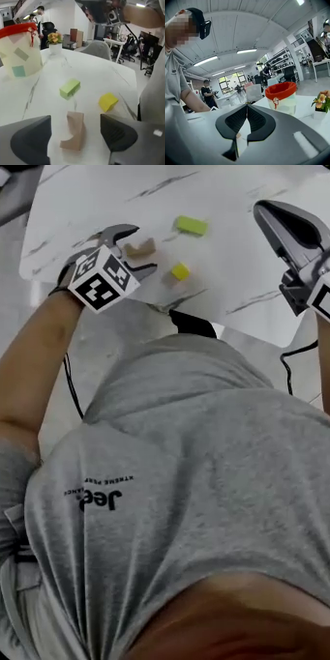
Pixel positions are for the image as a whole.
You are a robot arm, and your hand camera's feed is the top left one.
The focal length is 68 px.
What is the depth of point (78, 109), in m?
0.155
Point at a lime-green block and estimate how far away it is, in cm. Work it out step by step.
Location: (69, 88)
Endpoints: (61, 95), (78, 80)
Span in the image = √((78 − 61)² + (95 − 80)²) = 23 px
Actual span ≈ 6.8 cm
Distance from the camera = focal length × actual span / span in the image = 68 × 6.8 / 23 = 20.1 cm
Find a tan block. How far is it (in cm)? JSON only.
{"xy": [73, 130], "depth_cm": 11.3}
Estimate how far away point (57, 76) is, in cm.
24.9
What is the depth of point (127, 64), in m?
2.257
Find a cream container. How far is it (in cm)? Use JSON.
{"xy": [17, 52], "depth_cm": 17.2}
